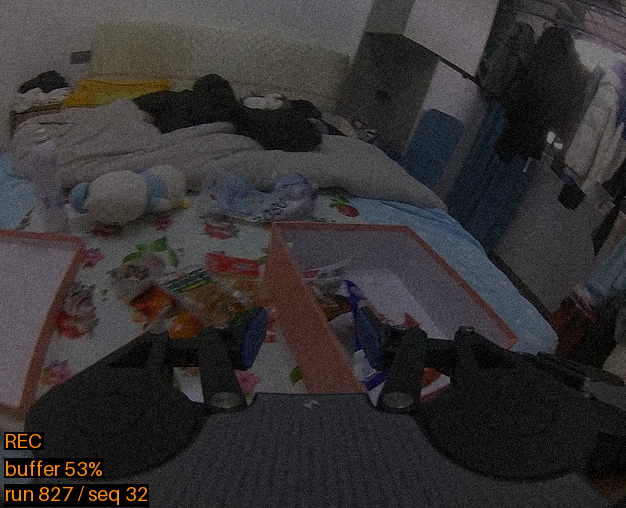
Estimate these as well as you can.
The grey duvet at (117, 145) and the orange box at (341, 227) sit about sixty-nine centimetres from each other.
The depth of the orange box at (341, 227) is fifty-five centimetres.
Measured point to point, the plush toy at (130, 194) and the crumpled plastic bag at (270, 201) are thirty-two centimetres apart.
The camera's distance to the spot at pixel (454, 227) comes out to ninety-seven centimetres.
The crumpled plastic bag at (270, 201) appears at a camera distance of sixty-seven centimetres.
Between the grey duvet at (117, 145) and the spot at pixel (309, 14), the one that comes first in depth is the grey duvet at (117, 145).
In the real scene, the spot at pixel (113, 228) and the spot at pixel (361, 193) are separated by seventy-four centimetres, point to point.
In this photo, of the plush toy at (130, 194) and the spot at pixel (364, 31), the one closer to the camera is the plush toy at (130, 194).
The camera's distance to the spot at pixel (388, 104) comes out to two hundred eleven centimetres.
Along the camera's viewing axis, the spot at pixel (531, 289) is one hundred ninety-one centimetres out.
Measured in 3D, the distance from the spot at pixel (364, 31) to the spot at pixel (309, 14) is forty-three centimetres.
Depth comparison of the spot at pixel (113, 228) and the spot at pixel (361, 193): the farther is the spot at pixel (361, 193).
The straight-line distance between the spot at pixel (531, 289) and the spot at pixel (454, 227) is one hundred sixty-six centimetres.
